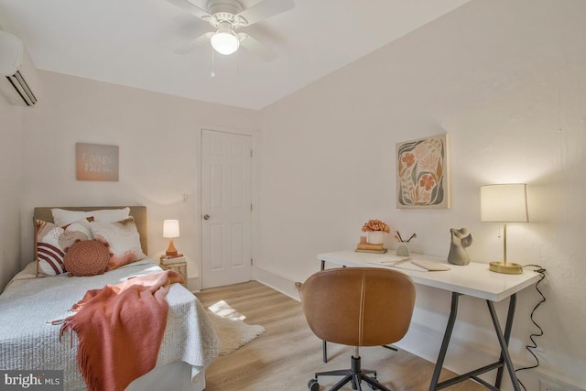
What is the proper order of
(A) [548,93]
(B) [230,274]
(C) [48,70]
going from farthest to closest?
(B) [230,274] → (C) [48,70] → (A) [548,93]

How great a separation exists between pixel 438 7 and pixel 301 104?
1.78 meters

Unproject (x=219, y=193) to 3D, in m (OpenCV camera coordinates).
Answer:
(-1.01, -0.03, 4.11)

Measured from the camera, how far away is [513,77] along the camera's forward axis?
6.10 feet

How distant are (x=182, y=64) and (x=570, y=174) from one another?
313cm

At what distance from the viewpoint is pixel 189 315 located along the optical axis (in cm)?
177

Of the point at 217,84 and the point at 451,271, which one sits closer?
the point at 451,271

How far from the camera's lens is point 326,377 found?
2.02 meters

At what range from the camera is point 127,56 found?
2748 mm

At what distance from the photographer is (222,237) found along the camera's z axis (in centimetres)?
413

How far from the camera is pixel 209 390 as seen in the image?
188cm

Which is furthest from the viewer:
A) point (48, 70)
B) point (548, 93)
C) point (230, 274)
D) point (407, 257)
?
point (230, 274)

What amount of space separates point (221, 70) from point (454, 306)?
288 cm

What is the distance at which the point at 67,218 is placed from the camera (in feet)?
9.40

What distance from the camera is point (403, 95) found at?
2490 mm

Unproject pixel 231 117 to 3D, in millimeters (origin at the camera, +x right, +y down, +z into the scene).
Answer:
(-868, -1094, 4215)

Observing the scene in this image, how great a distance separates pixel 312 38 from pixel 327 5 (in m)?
0.44

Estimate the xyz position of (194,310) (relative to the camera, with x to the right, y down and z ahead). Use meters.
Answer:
(-0.58, 0.68, 1.77)

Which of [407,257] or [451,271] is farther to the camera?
[407,257]

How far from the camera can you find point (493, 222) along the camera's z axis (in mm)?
1845

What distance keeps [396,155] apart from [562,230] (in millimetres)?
1191

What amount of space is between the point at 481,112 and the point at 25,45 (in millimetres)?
3625

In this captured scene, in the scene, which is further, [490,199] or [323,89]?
[323,89]
